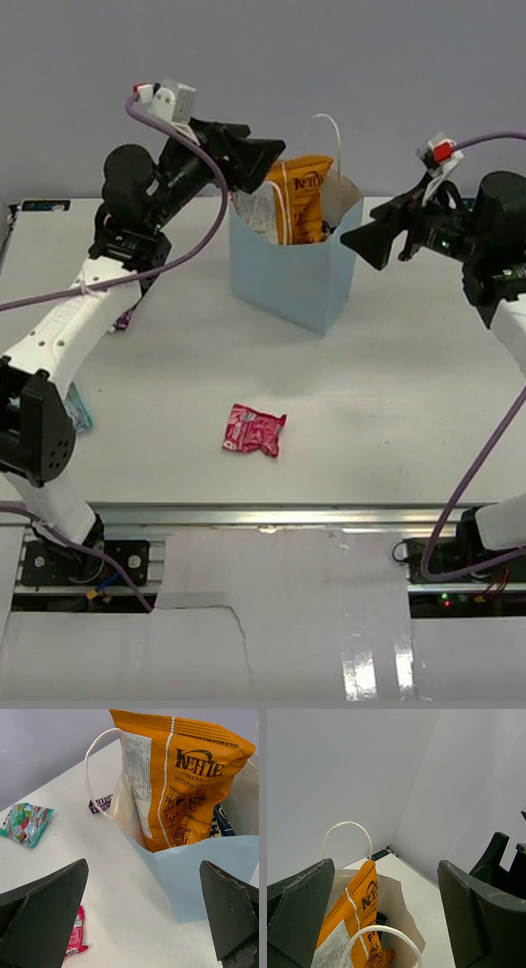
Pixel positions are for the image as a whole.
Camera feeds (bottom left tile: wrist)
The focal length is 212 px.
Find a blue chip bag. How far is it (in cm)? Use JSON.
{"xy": [221, 821], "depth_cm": 31.3}
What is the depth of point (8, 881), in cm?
56.2
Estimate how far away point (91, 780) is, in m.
0.722
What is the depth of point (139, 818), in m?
0.331
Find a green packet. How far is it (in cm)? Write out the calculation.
Location: (25, 821)
Opposite edges: (15, 841), (33, 806)
Apparent span = sqrt((33 - 15)**2 + (841 - 806)**2) = 39 px
Real span ~ 11.7 cm
Distance = focal length * real span / apparent span = 212 * 11.7 / 39 = 63.6 cm
